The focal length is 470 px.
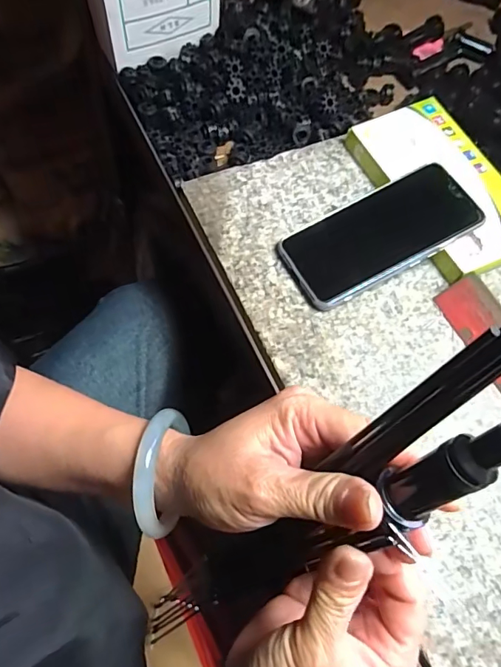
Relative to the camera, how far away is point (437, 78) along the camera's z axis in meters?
0.553

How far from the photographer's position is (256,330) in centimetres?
37.5

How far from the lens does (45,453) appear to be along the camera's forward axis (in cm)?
26.1

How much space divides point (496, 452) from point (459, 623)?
0.211 m

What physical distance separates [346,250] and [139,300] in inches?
9.46

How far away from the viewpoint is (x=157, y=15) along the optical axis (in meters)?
0.471

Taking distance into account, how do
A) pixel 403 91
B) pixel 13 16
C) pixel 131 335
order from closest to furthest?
pixel 131 335 → pixel 403 91 → pixel 13 16

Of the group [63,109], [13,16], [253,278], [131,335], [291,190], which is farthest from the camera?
[63,109]

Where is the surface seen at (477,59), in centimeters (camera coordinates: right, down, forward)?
(25.8, -31.0, 58.5)

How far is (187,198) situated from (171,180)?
0.106ft

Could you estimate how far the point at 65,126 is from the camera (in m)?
1.013

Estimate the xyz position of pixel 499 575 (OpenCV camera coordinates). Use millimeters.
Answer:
(165, 162, 305)

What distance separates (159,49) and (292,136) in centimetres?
16.2

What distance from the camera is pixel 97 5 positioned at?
45.3cm

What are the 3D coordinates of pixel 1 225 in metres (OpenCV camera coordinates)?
(-0.630, -0.267, 1.187)

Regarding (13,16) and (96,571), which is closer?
(96,571)

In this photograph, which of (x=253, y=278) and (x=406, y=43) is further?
(x=406, y=43)

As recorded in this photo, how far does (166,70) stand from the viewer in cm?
49.7

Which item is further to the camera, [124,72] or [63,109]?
[63,109]

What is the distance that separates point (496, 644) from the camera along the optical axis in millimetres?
286

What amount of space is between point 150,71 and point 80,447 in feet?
1.336

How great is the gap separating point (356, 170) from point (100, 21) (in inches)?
10.99

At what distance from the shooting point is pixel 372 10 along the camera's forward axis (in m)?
0.610
